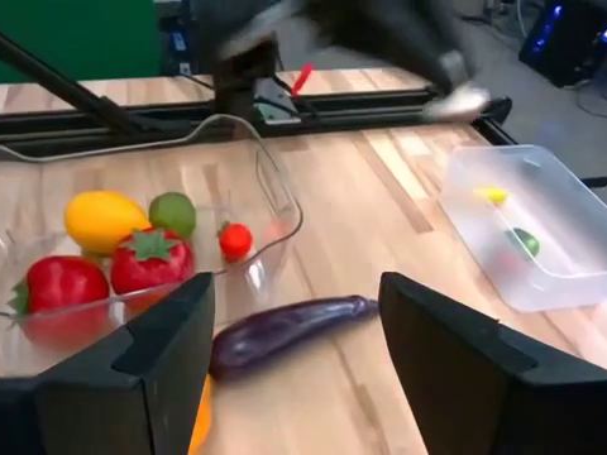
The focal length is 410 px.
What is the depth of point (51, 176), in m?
0.470
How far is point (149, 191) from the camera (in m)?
0.467
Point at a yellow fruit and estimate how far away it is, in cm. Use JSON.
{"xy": [104, 220], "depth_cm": 36.0}
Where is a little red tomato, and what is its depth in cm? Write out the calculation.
Position in the image: (234, 238)
Edge pixels: (229, 222), (242, 259)
Apparent size = sqrt((242 - 229)^2 + (259 - 222)^2) = 39 px
Actual size ≈ 3.7 cm
Distance from the camera = focal length * actual size / apparent size = 410 * 3.7 / 39 = 38.9 cm
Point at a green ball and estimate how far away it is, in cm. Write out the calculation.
Position in the image: (171, 214)
Edge pixels: (150, 202), (195, 221)
Apparent size = sqrt((195 - 150)^2 + (221 - 202)^2) = 49 px
Actual size ≈ 4.5 cm
Distance from the camera = focal length * actual size / apparent size = 410 * 4.5 / 49 = 37.7 cm
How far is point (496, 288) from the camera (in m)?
0.405
